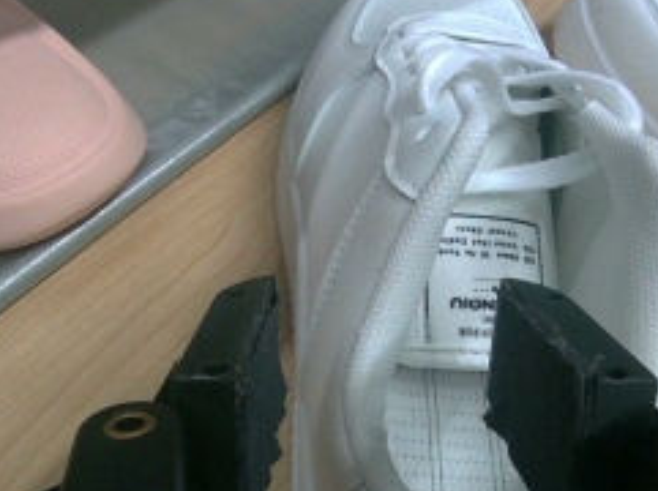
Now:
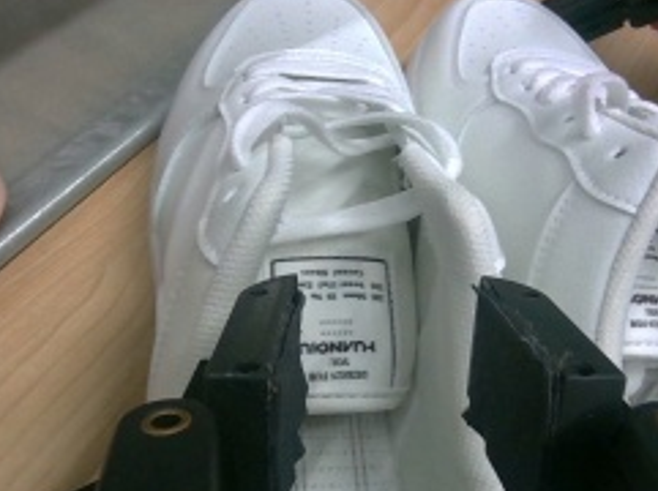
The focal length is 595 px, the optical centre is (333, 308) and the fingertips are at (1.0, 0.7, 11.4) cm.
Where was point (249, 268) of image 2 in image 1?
[445, 211]
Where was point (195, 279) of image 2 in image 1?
[382, 215]
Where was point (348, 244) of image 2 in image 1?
[502, 204]
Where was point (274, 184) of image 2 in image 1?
[475, 128]
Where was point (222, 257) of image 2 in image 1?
[419, 194]
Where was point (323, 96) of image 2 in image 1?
[491, 55]
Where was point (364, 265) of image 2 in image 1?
[516, 227]
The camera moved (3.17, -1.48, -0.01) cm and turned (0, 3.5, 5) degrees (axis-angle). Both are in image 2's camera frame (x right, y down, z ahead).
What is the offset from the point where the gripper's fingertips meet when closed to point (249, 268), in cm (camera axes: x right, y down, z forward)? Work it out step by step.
Match in image 1: (445, 211)
Lens distortion: small
Without the rotation = (445, 211) rotated by (0, -3.5, -5) degrees = (399, 204)
Shift in x = 399 - 249 = 150 px
Pixels from centre = 399 - 333 = 66 px
Depth = (focal length * move right - pixels from centre * move ahead) / shift = (595 * 3.17 - 66 * (-0.01)) / 150 = (1886.15 - (-0.66)) / 150 = 1886.81 / 150 = 12.6 cm
Right of the camera = (x - centre x) * depth / focal length = (249 - 333) * 12.6 / 595 = -1.8 cm
Down from the camera = (y - centre y) * depth / focal length = (268 - 308) * 12.6 / 595 = -0.8 cm
Offset = (right, down, depth) - fingertips = (-1.8, -0.8, 12.6) - (1.0, 0.7, 11.4) = (-2.8, -1.5, 1.2) cm
Would the fingertips close on that exact spot? no
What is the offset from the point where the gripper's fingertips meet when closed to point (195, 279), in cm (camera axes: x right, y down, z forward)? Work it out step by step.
Match in image 1: (382, 215)
Lens distortion: small
Without the rotation = (382, 215) rotated by (0, -3.5, -5) degrees = (337, 213)
Shift in x = 337 - 195 = 142 px
Pixels from centre = 337 - 333 = 4 px
Depth = (focal length * move right - pixels from centre * move ahead) / shift = (595 * 3.17 - 4 * (-0.01)) / 142 = (1886.15 - (-0.04)) / 142 = 1886.19 / 142 = 13.3 cm
Right of the camera = (x - centre x) * depth / focal length = (195 - 333) * 13.3 / 595 = -3.1 cm
Down from the camera = (y - centre y) * depth / focal length = (279 - 308) * 13.3 / 595 = -0.6 cm
Offset = (right, down, depth) - fingertips = (-3.1, -0.6, 13.3) - (1.0, 0.7, 11.4) = (-4.1, -1.3, 1.9) cm
Would the fingertips close on that exact spot? no
